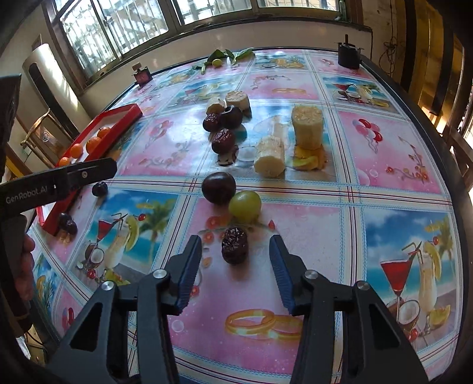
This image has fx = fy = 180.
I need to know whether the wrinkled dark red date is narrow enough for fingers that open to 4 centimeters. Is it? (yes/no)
Yes
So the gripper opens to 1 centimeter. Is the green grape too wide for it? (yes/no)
Yes
